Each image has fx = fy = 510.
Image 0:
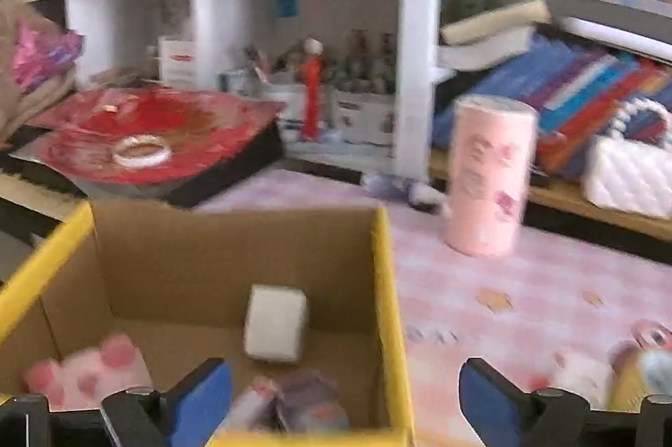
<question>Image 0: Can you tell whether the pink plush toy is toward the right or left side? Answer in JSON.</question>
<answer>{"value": "left"}</answer>
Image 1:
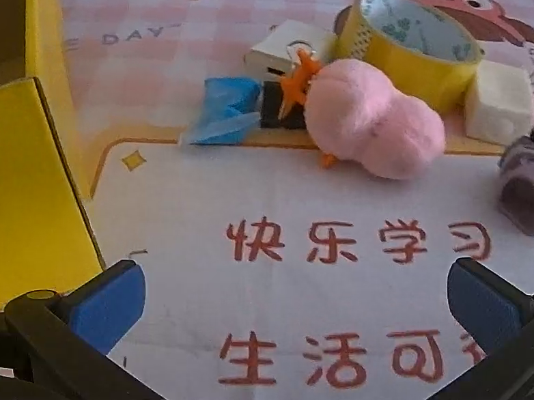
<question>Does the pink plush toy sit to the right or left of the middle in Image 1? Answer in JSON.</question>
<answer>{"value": "right"}</answer>
